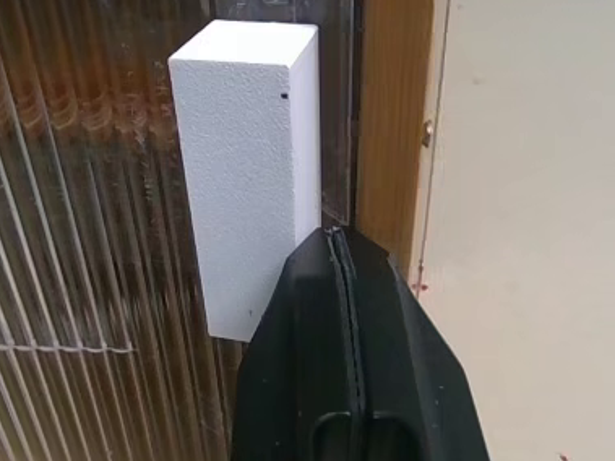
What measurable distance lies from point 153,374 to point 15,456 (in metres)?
0.069

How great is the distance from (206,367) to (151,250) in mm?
31

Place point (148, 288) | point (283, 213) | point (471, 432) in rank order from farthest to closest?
point (148, 288)
point (283, 213)
point (471, 432)

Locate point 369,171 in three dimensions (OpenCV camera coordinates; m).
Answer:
(0.010, -0.010, 0.103)

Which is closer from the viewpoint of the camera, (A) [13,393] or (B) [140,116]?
(B) [140,116]

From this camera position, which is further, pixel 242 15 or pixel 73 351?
pixel 73 351

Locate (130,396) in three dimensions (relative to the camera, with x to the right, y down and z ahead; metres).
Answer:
(-0.042, 0.039, 0.151)

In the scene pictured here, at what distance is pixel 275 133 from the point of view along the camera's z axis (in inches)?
3.49

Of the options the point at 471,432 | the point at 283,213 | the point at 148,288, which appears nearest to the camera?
the point at 471,432

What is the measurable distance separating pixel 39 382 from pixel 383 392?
114 mm

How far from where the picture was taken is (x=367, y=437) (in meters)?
0.070

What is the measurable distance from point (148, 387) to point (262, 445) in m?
0.087

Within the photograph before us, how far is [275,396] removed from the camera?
7.2cm

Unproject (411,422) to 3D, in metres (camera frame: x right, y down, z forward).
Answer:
(0.011, 0.020, 0.067)

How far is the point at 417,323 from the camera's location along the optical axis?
8.2 cm

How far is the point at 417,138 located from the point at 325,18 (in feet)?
0.076

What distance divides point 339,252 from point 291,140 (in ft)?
0.065

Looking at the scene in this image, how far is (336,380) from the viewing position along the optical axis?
7.1 centimetres

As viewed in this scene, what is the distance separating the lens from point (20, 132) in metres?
0.115

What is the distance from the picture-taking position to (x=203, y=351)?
0.136 metres

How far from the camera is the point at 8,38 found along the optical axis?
0.106 meters

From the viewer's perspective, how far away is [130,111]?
10.8cm

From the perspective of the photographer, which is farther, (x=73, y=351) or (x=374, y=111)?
(x=73, y=351)
